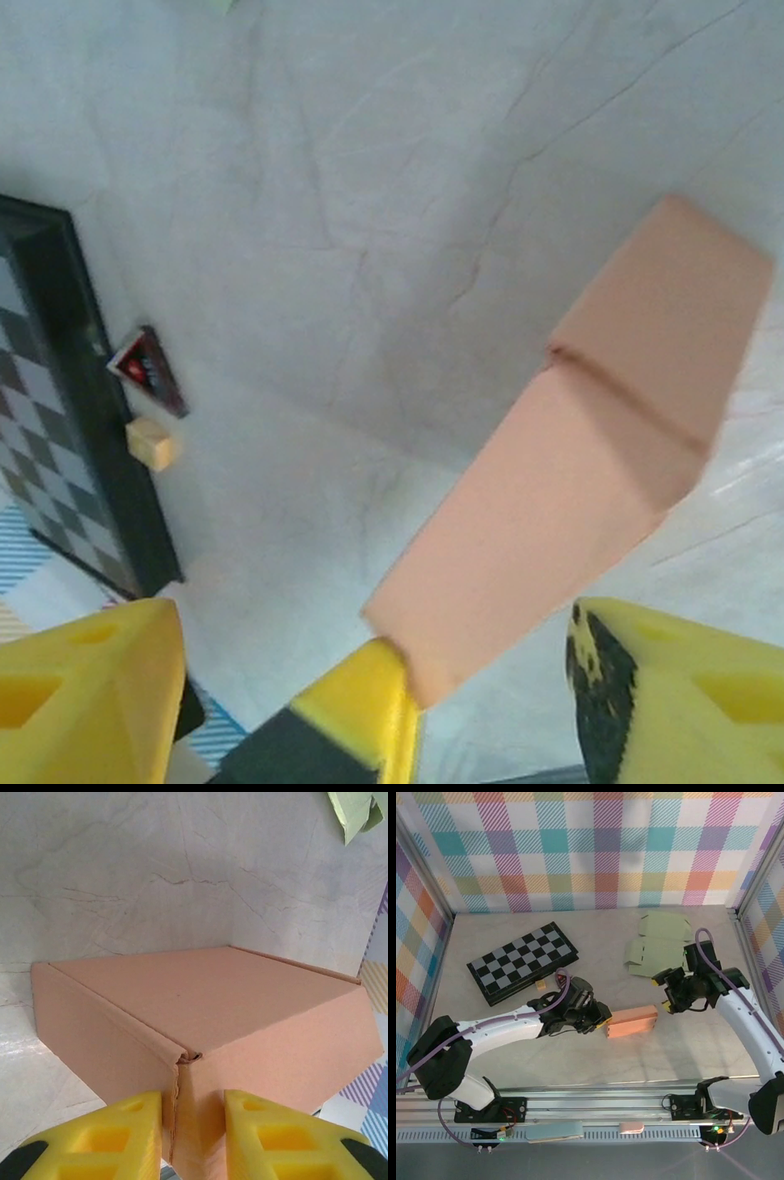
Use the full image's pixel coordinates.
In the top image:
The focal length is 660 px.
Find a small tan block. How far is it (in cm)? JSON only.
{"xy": [151, 444], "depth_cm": 46.9}
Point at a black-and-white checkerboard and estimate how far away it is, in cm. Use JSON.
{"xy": [18, 367], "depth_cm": 46.7}
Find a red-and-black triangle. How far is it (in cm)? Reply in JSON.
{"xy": [146, 369], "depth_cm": 43.1}
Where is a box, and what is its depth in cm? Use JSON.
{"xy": [588, 466], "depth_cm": 14.2}
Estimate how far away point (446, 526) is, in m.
0.18
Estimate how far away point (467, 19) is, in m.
0.21
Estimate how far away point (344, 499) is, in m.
0.39
